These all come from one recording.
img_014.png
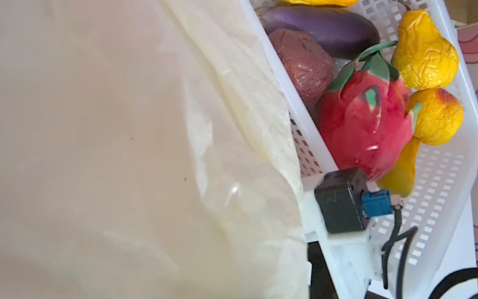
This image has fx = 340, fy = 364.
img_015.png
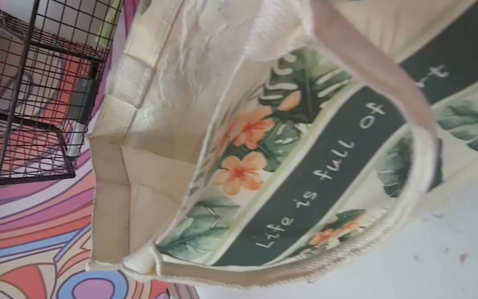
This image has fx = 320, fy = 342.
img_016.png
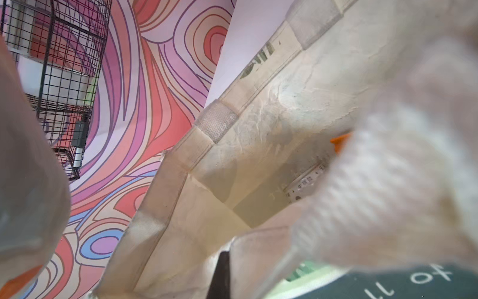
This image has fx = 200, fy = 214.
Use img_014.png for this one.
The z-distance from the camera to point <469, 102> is forty centimetres.
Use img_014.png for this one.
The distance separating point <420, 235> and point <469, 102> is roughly seventeen centimetres.
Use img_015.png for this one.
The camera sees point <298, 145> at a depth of twenty-two centimetres.
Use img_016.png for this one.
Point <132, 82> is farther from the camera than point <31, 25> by fifteen centimetres.
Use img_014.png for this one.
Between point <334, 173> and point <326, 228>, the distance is three centimetres.
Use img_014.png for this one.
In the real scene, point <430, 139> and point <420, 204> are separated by eight centimetres, point to point.
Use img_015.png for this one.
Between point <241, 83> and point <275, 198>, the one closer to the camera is point <241, 83>.
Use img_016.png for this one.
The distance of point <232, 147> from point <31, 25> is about forty-two centimetres.
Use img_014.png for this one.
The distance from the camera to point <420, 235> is thirty-eight centimetres.
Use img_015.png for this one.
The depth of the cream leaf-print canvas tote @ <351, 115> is twenty-two centimetres.
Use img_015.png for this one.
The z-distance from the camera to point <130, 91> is twenty-nine centimetres.
